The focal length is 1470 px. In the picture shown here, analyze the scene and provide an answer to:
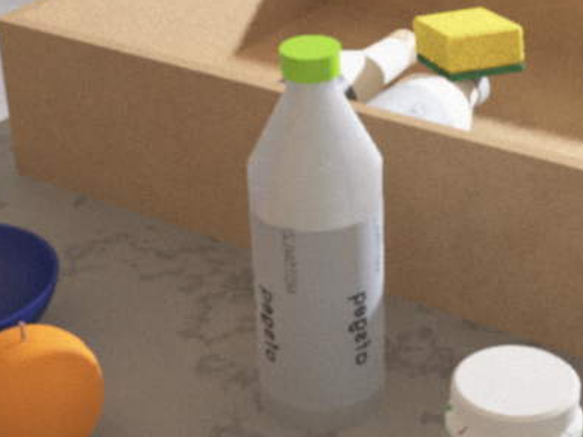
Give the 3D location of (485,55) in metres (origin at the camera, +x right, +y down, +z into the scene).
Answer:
(0.136, -0.114, 1.032)

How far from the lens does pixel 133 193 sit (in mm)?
1010

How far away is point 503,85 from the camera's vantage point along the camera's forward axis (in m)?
1.17

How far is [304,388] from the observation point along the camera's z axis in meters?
0.78

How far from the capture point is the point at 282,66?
720 millimetres

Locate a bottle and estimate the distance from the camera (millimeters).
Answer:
(316, 249), 737 millimeters

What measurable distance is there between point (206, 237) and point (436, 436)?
0.26 meters

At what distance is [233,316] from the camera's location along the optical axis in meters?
0.90

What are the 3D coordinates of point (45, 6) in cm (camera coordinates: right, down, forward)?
(-17.3, -14.9, 103.9)

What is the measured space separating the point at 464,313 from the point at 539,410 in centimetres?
25.0

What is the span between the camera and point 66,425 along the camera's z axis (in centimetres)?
75.0

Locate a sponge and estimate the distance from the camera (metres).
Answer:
(468,45), 1.028 metres

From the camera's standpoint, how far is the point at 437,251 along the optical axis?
873 mm

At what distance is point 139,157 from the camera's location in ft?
3.25
